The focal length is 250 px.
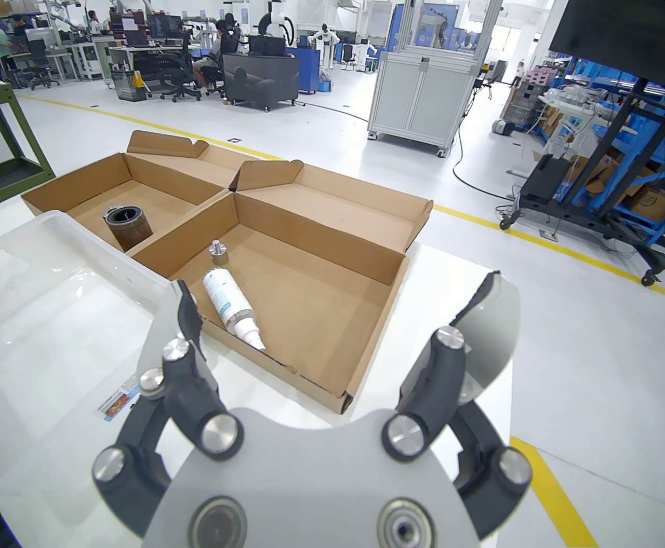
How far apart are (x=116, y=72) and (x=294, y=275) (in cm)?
452.8

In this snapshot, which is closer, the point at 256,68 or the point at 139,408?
the point at 139,408

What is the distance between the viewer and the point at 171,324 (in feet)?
0.296

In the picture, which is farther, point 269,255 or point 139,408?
point 269,255

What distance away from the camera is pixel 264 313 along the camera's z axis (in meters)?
0.349

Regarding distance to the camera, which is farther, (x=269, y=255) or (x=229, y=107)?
(x=229, y=107)

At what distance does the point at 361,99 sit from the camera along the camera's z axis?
358.8 cm

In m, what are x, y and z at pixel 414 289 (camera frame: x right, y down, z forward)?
(0.143, 0.046, 0.400)

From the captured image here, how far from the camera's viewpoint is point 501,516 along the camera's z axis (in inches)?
2.05

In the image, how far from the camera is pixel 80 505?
0.187 metres

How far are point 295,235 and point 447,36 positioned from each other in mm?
2419

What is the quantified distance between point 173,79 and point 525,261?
4.422 metres

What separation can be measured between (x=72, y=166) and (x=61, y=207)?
1949 mm

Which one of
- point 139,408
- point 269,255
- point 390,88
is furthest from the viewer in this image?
point 390,88

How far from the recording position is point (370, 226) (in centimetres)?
44.4

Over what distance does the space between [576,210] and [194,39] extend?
504.4cm

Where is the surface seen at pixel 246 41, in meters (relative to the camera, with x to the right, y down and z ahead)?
(-0.965, -2.680, 2.906)

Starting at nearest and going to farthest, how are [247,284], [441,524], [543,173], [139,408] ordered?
[441,524] < [139,408] < [247,284] < [543,173]

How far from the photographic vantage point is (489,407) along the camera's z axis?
271 mm

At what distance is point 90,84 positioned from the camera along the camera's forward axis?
3782 millimetres

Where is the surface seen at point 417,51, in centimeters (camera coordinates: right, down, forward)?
(73.9, -167.7, 189.3)

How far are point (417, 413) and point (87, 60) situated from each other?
6.360 metres

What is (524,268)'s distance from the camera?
1.270 meters
